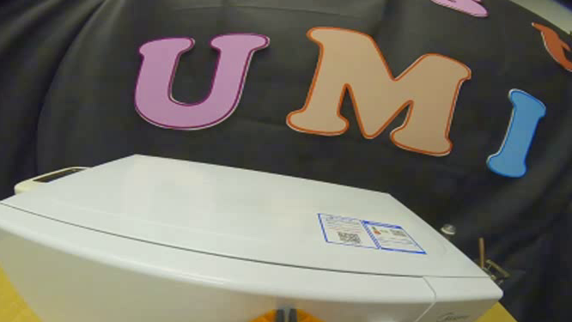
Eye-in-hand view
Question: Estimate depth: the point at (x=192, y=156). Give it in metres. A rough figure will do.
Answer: 0.57 metres

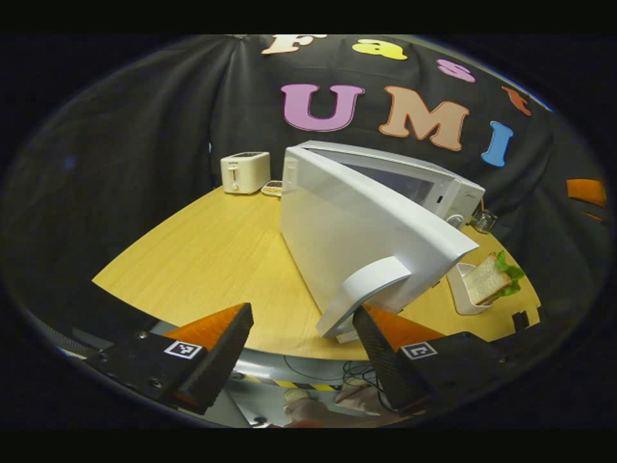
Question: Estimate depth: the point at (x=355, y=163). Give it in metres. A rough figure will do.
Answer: 0.35 metres

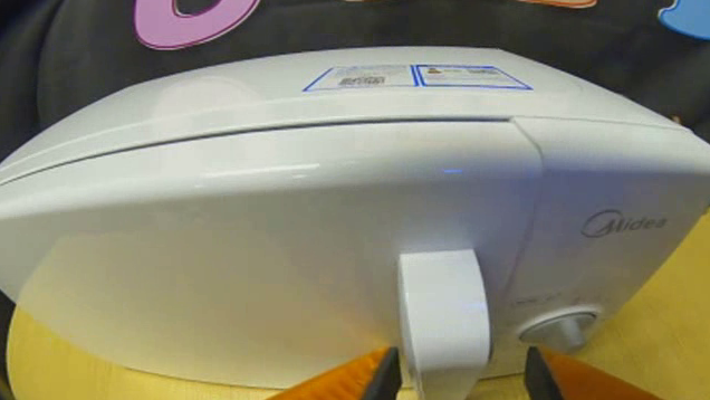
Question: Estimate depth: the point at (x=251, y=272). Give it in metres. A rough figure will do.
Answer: 0.11 metres

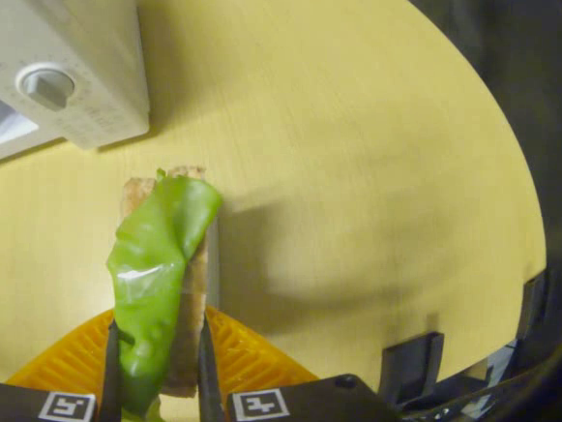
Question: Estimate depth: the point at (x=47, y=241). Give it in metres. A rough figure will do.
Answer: 0.26 metres

